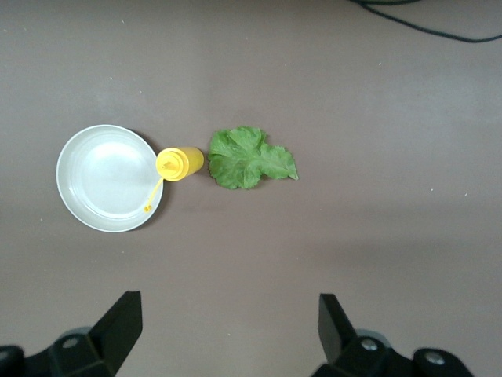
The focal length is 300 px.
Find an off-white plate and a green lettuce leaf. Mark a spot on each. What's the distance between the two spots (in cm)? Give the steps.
Off-white plate: at (107, 176), depth ≈ 56.9 cm
Green lettuce leaf: at (239, 156), depth ≈ 54.3 cm
Difference in the image plane ≈ 25.3 cm
Depth difference = 56.9 - 54.3 = 2.6 cm
Distance = √(difference in the image plane² + depth difference²) = √(25.3² + 2.6²) = 25.4 cm
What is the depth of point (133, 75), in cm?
54.7
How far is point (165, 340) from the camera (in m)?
0.627
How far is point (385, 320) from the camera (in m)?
0.598
